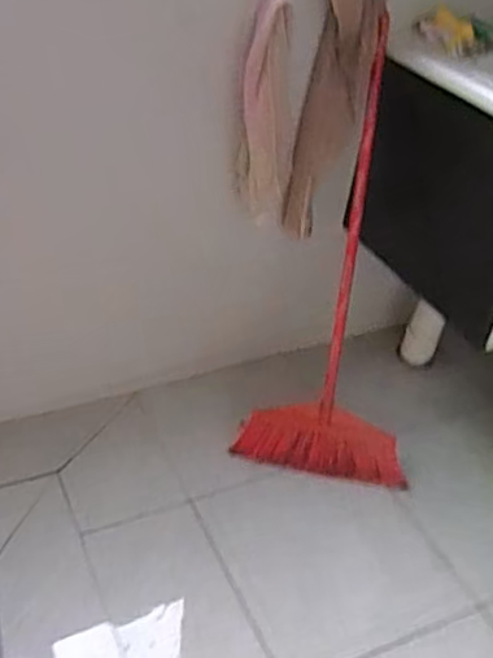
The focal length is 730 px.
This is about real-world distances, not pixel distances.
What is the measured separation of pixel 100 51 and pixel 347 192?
0.586 metres

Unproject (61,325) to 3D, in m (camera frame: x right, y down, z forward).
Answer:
(-0.443, -0.012, 1.705)

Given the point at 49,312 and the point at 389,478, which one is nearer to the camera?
the point at 389,478

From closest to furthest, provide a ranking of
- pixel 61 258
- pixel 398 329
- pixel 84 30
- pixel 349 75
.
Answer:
pixel 84 30, pixel 349 75, pixel 61 258, pixel 398 329

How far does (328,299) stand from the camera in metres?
1.702

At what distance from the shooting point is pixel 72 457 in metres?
1.466

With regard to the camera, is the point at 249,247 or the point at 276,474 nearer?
the point at 276,474

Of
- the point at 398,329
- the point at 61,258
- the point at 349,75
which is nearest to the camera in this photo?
the point at 349,75

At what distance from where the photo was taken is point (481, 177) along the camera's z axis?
1.544 meters

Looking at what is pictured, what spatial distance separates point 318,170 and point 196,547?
79.0 cm

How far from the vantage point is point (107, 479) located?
143.9 cm

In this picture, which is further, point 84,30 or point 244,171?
point 244,171

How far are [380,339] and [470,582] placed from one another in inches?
26.81

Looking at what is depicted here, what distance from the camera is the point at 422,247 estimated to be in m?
1.717

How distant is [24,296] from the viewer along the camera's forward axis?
166.8 cm

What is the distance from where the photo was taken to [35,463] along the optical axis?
56.71 inches

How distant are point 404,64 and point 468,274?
1.756ft

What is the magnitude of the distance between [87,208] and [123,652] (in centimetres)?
91.1

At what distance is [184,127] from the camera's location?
4.888 ft

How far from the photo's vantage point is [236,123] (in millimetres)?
1429

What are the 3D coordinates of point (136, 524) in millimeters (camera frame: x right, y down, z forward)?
(-211, 367, 1381)

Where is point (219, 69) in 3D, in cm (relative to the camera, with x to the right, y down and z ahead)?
(-5.3, -49.2, 136.0)

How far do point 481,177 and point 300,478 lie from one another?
0.723 m
